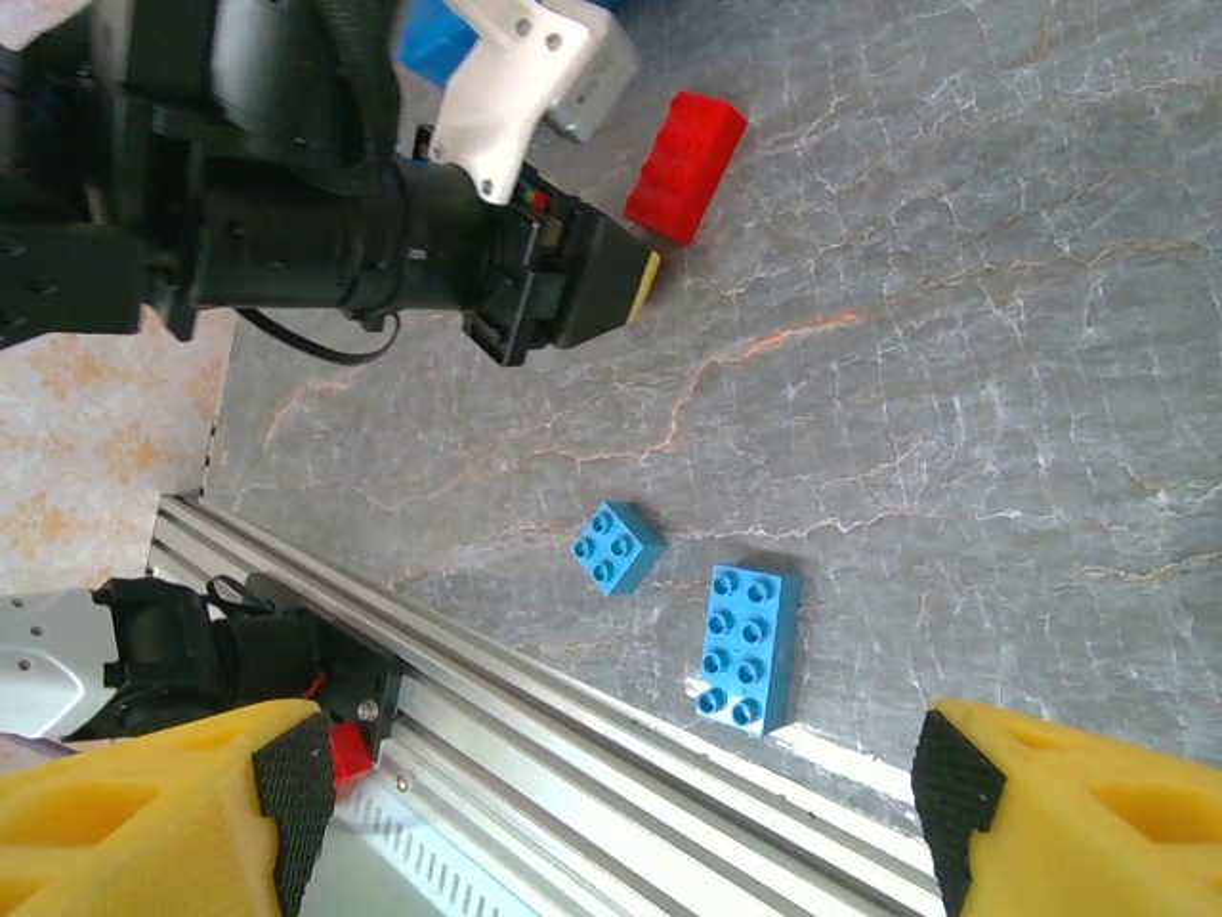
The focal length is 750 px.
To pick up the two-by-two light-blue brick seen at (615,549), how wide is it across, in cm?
Close to 3.7 cm.

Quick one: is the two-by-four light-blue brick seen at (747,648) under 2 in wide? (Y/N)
Y

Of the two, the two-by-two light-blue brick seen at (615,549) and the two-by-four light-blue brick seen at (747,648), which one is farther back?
The two-by-two light-blue brick is farther.

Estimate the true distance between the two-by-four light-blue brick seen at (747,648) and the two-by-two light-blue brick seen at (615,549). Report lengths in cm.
7.8 cm

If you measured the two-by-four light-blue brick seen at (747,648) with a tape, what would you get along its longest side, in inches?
It's 2.5 in long.

